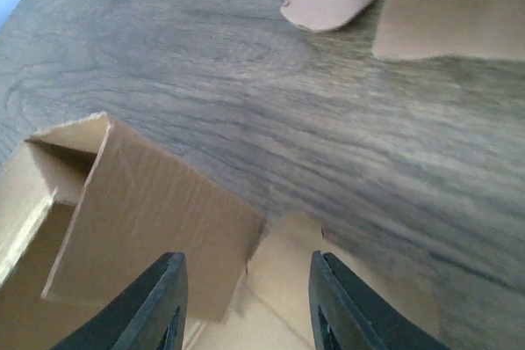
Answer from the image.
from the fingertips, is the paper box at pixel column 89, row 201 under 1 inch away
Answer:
No.
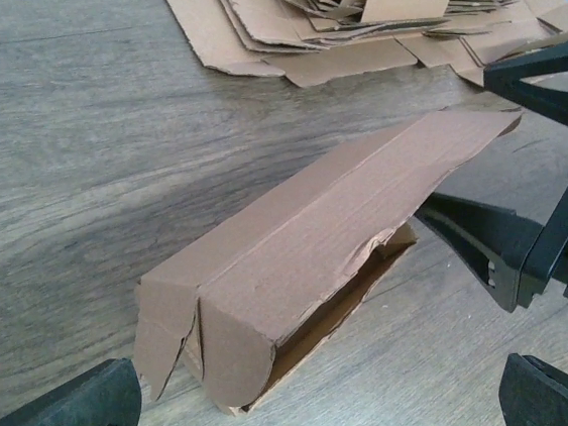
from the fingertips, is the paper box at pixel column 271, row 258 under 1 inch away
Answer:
No.
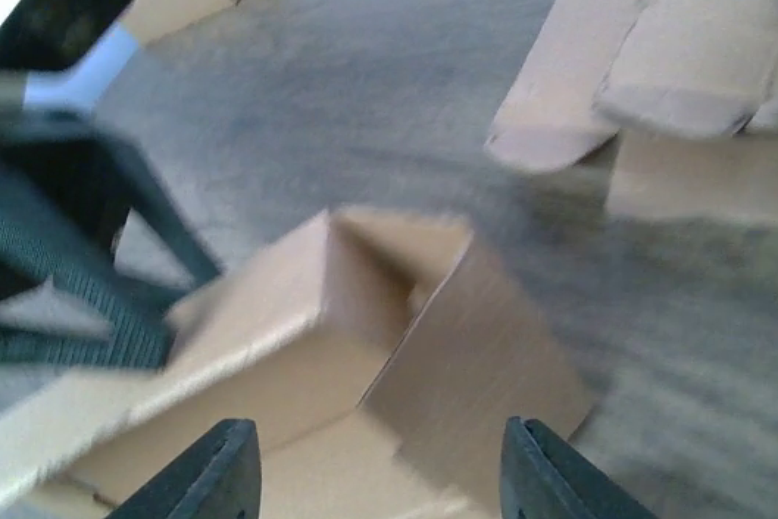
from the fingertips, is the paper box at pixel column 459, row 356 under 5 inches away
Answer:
Yes.
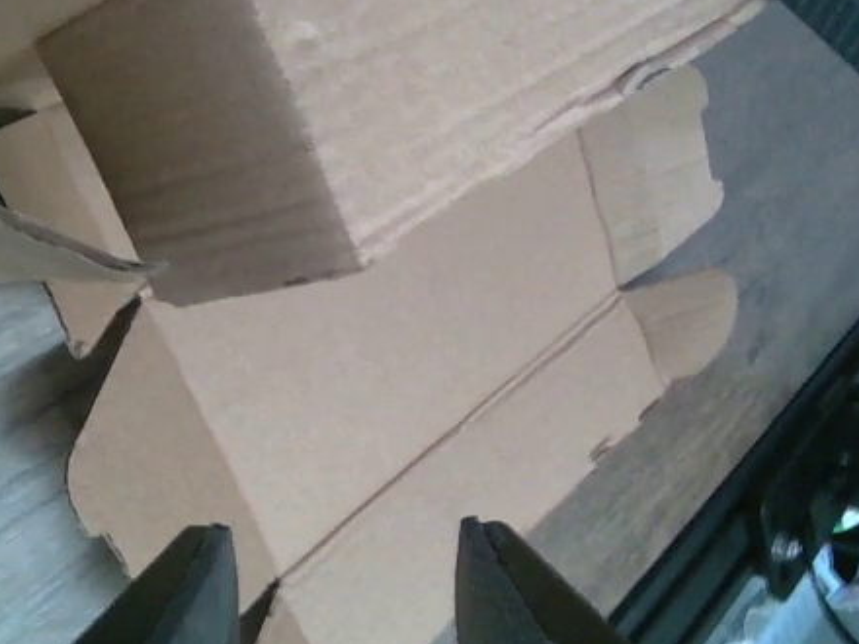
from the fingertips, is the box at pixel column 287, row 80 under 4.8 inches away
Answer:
Yes.
